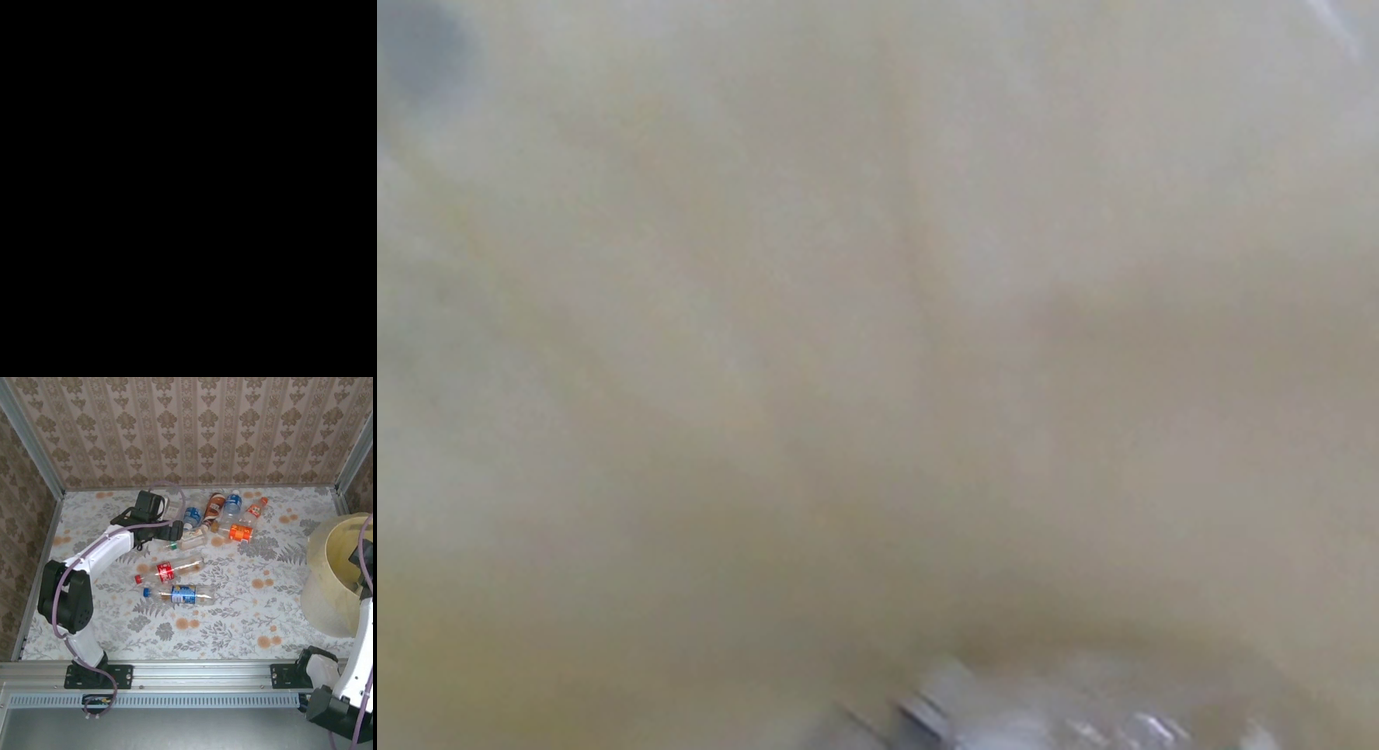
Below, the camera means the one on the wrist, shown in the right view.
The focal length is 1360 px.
<question>Calculate the distance from the bin @ (931,144) to point (663,487). Reply in plain English.</question>
<answer>Looks like 10.0 centimeters.</answer>
<question>What's the z-distance of point (786,474) from the camera? Reply in plain English.</question>
<answer>The camera is 26.7 centimeters from point (786,474).</answer>
<question>Is the camera more than 45 centimeters away from the bin @ (931,144)?</question>
<answer>No.</answer>
<question>Depth estimate for point (507,682), please. Reply in plain English.</question>
<answer>Maybe 27.8 centimeters.</answer>
<question>does point (1033,678) sit further than 60 centimeters away from the lens</question>
<answer>No.</answer>
<question>Point (1108,696) further away than point (1342,619)?</question>
<answer>Yes.</answer>
<question>the camera and point (663,487) more than 39 centimeters apart?</question>
<answer>No.</answer>
